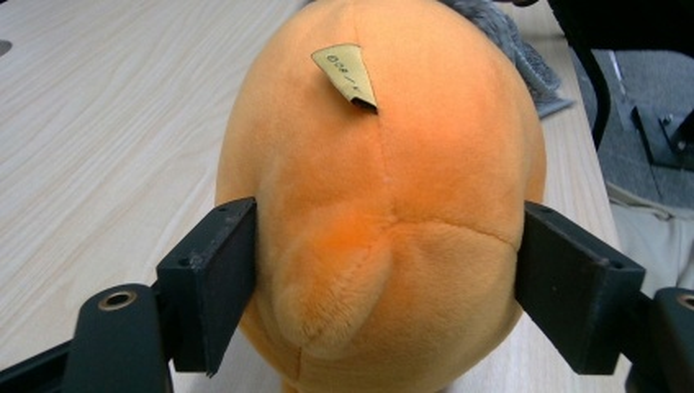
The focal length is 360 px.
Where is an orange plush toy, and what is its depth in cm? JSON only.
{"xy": [392, 179], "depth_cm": 6.9}
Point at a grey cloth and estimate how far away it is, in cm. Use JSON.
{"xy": [547, 97], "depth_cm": 24.7}
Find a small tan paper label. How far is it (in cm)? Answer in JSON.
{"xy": [337, 59], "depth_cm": 7.5}
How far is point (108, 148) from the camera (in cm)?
23.2
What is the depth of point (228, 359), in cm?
14.4
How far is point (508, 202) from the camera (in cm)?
7.5
